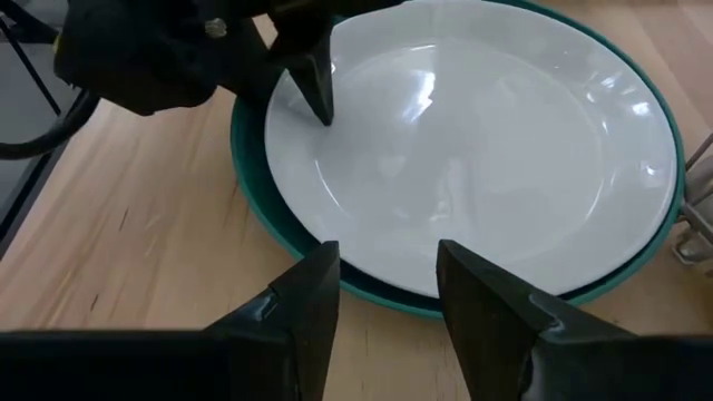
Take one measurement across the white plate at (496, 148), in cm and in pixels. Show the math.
True span ≈ 22.2 cm
Edge pixels: (268, 153), (673, 142)
Span in pixels = √((673 - 268)² + (153 - 142)²) = 405 px
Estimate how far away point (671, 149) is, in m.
0.192
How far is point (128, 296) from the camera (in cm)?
20.6
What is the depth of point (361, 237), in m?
0.200
